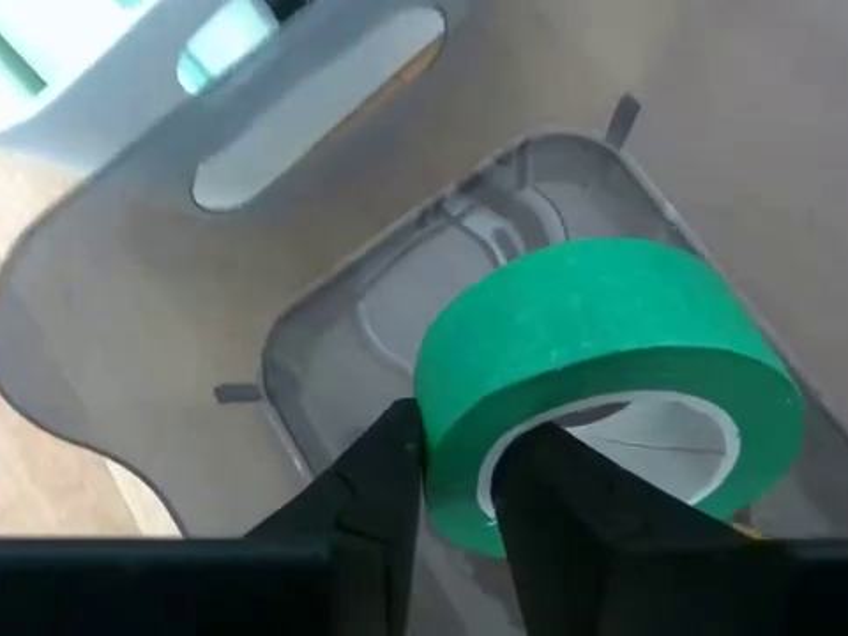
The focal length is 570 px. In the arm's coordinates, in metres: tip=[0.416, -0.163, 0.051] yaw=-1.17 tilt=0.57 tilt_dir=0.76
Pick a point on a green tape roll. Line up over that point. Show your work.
Green tape roll: pixel (605, 382)
Going straight down, the gripper lands at: (449, 415)
Gap right in the image ≈ 0.024 m
Gap up in the image ≈ 0.004 m
Image right, in the arm's axes = (cos(yaw), sin(yaw)) = (cos(-1.17), sin(-1.17)) = (0.390, -0.921)
Image up, in the arm's axes = (-sin(yaw), cos(yaw)) = (0.921, 0.390)
Move = gap right * image right + gap up * image up = 0.024 * (0.390, -0.921) + 0.004 * (0.921, 0.390) = (0.013, -0.021) m
Target = tip + move = (0.416, -0.163) + (0.013, -0.021) = (0.429, -0.184) m
Length of the move = sqrt(0.013^2 + (-0.021)^2) = 0.025 m
Lined up before the move (within 0.02 m)? 0.025 >= 0.02, so no
